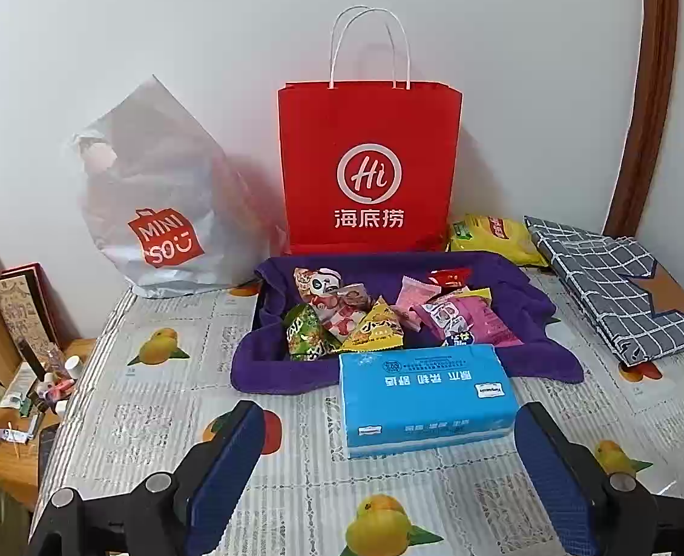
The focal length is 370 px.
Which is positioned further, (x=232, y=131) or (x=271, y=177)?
(x=271, y=177)

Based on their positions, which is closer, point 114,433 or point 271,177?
point 114,433

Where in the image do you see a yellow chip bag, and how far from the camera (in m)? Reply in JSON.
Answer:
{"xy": [494, 238], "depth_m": 0.565}

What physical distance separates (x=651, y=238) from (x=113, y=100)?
104.3cm

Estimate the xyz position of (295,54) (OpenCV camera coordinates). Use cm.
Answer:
(-8.0, -33.6, 48.7)

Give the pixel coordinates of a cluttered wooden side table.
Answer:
[34, 413]

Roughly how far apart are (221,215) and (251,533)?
36.3cm

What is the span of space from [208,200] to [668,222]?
804mm

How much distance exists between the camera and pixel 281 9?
44.5 centimetres

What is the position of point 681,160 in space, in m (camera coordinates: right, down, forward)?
(0.627, -0.246, 0.458)

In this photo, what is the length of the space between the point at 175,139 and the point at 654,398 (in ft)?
2.16

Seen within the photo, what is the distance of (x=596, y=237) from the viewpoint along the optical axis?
628mm

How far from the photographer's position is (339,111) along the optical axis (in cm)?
42.6

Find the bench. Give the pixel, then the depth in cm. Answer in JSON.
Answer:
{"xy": [300, 492], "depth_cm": 28.3}

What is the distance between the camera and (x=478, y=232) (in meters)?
0.57

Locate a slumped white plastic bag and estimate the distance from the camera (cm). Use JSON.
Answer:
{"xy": [155, 208], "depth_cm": 42.1}

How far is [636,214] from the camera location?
0.60m

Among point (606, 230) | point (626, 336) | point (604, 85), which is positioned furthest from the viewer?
point (606, 230)

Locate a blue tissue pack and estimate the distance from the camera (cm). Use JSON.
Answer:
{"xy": [427, 398], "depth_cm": 29.5}

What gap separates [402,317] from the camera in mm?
447

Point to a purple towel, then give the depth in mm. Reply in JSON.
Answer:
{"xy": [542, 347], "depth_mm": 363}

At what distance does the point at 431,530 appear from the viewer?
0.805ft

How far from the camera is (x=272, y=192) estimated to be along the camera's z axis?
602 mm
